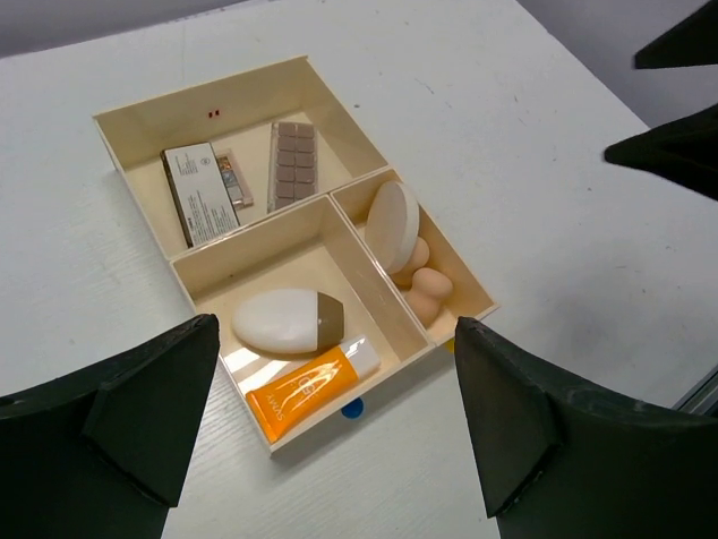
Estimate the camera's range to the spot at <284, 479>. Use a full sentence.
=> The distance from the camera to the spot at <284, 479> is 356 millimeters.
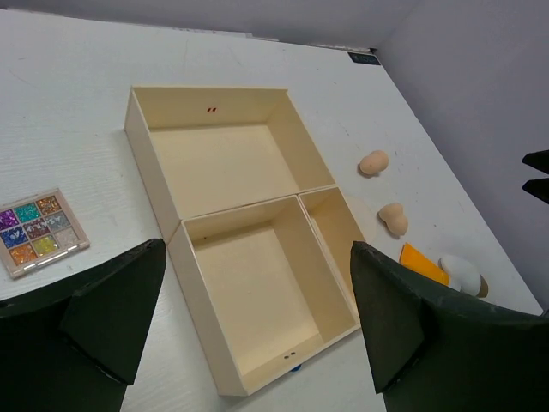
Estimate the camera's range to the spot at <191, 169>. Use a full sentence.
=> The distance from the camera to the spot at <191, 169> is 439 millimeters.
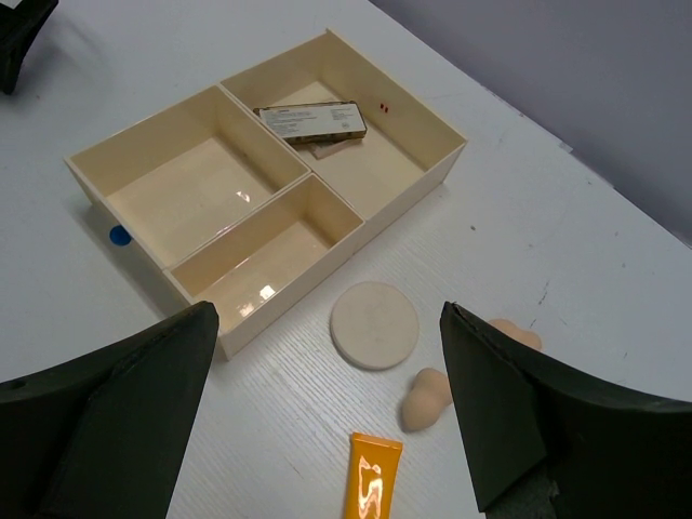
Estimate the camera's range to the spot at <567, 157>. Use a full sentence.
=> The distance from the camera to the spot at <567, 157> is 589 millimeters.
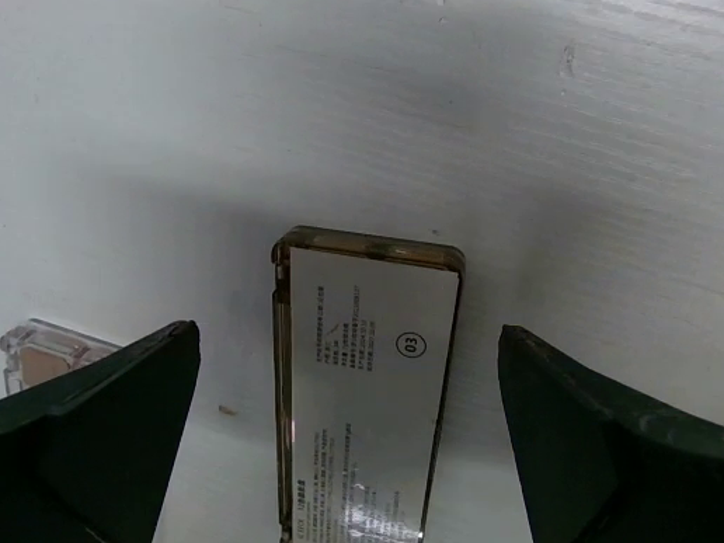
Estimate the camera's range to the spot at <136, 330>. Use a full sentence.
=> The distance from the camera to the spot at <136, 330> is 187 millimeters.
